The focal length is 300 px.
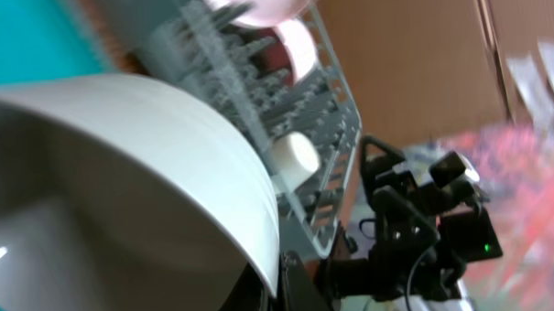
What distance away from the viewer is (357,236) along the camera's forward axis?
28.14 inches

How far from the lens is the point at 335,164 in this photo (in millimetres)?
589

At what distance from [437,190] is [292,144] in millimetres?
189

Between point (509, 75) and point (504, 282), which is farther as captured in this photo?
point (504, 282)

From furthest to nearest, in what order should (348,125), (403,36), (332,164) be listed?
(403,36), (348,125), (332,164)

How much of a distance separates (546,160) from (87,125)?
1.124 m

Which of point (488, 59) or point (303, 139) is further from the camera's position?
point (488, 59)

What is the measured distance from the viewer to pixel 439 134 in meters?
0.908

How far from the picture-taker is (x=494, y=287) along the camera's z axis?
3.491 ft

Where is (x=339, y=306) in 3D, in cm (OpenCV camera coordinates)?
(11.4, 27.7, 54.0)

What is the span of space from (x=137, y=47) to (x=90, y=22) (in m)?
0.048

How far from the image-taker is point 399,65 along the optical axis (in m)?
0.875

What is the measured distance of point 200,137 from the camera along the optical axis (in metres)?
0.079

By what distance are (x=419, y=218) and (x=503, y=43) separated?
72.0cm

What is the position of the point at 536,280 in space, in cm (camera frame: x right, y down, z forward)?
(87.7, 42.3, 99.9)

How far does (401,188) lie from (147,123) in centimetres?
39.5

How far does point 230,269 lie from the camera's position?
4.97 inches

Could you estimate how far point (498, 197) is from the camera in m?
0.926

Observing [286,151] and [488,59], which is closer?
[286,151]

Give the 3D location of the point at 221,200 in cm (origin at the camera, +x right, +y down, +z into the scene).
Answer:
(-1.3, 1.0, 6.9)

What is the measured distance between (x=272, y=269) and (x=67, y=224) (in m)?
0.100

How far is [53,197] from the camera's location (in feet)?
0.395

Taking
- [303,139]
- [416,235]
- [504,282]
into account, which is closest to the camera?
[416,235]
